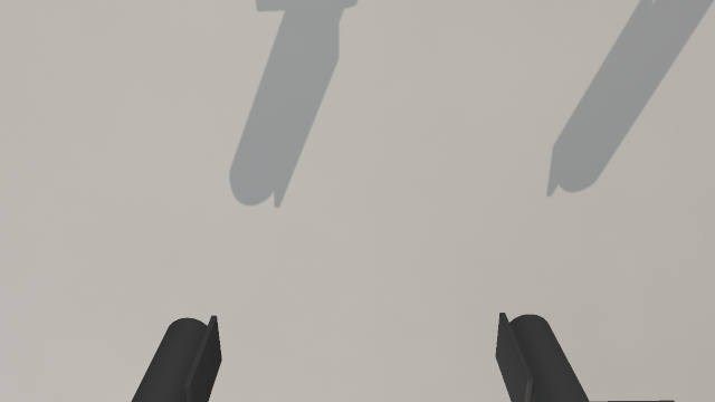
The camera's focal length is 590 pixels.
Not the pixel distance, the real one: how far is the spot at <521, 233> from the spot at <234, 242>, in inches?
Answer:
I'd say 3.0 in.
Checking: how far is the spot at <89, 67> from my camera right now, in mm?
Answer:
It's 136 mm away.
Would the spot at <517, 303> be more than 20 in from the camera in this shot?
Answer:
No.
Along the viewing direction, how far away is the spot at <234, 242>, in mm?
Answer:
Close to 153 mm.
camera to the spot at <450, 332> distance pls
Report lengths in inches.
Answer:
Somewhere near 6.5 in.
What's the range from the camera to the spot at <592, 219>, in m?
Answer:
Roughly 0.152 m.
